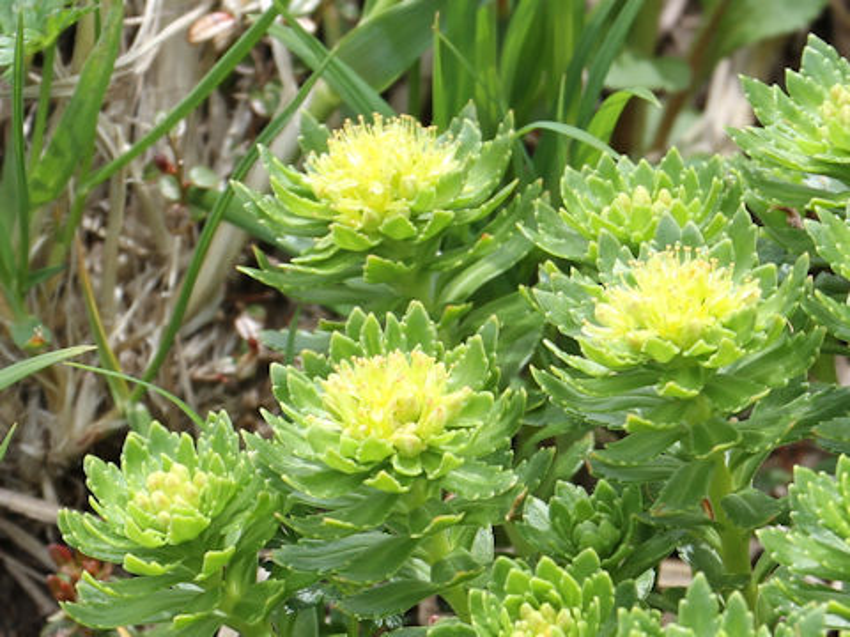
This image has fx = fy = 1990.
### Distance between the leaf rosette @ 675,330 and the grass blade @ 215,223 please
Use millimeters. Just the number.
110

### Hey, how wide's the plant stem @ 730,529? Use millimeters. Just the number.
5

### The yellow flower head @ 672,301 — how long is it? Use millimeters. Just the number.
27

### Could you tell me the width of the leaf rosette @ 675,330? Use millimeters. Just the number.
42

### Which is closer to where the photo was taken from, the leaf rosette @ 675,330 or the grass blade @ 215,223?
leaf rosette

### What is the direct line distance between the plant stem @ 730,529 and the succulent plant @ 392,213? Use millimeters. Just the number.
77

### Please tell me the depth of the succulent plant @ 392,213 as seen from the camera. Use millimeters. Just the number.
336

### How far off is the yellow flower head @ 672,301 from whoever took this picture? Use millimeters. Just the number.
297

